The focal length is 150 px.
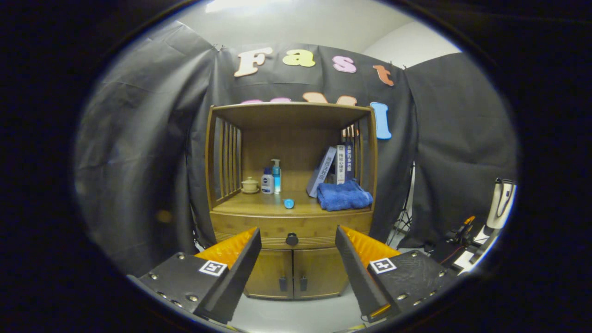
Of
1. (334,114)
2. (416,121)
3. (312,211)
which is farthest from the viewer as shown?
(416,121)

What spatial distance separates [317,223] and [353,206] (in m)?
0.13

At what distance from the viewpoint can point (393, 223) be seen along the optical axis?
1.03 meters

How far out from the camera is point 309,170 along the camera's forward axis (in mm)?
800

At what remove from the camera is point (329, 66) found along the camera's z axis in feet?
2.79

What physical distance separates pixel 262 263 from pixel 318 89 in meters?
1.11

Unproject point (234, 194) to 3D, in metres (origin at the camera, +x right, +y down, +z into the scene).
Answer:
(-0.293, 0.115, 0.635)

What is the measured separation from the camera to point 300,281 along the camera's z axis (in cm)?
45.2

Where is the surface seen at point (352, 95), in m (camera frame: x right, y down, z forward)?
(0.365, -0.606, 0.873)

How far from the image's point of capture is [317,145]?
0.80 m

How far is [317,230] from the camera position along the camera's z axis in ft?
1.43

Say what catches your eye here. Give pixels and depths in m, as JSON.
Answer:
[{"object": "small lidded cup", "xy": [249, 184], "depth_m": 0.680}, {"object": "countertop", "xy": [259, 206], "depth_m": 0.507}, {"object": "folded blue towel", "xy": [345, 195], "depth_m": 0.456}, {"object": "dark round knob", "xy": [292, 239], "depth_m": 0.394}, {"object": "wooden cabinet", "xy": [291, 184], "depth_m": 0.797}]

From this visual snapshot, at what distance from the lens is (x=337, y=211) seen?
45.3cm

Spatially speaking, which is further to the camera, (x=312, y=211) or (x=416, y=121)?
(x=416, y=121)

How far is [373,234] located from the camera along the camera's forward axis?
1.00 m

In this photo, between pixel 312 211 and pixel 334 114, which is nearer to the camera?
pixel 312 211

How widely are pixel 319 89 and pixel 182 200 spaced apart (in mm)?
1139

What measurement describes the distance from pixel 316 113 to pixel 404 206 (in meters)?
1.19
